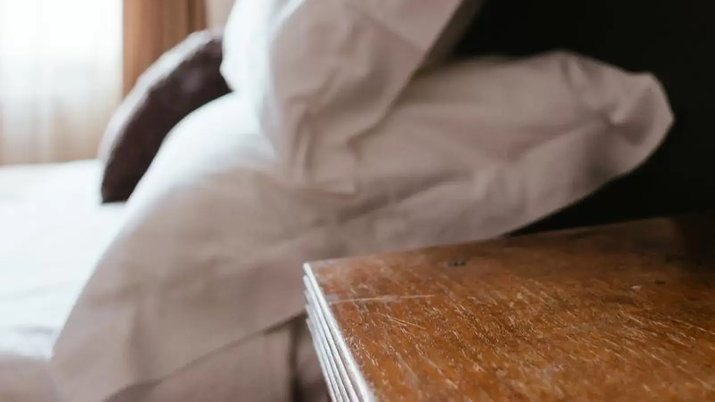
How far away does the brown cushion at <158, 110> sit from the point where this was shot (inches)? approximately 37.1 in
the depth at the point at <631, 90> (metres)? approximately 0.545 m
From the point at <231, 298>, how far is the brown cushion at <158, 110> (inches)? approximately 20.7 in
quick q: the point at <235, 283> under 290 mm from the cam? nope
